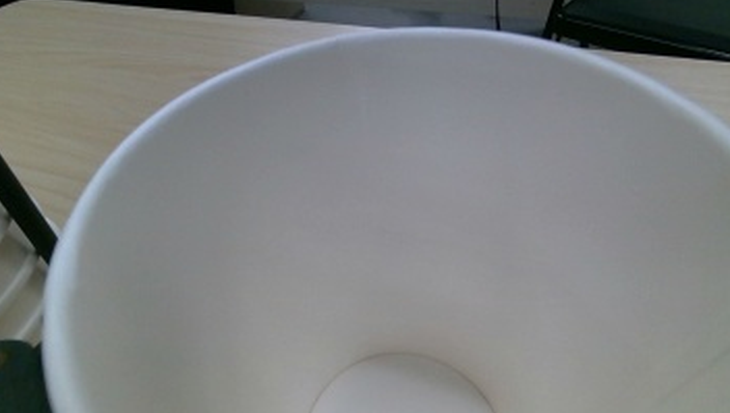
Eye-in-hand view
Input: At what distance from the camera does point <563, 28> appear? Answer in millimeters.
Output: 948 mm
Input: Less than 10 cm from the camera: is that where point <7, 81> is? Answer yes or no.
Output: No
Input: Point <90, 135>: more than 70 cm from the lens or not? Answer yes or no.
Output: No
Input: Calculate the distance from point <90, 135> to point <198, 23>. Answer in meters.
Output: 0.174 m
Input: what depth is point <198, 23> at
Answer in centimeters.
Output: 39.8 cm
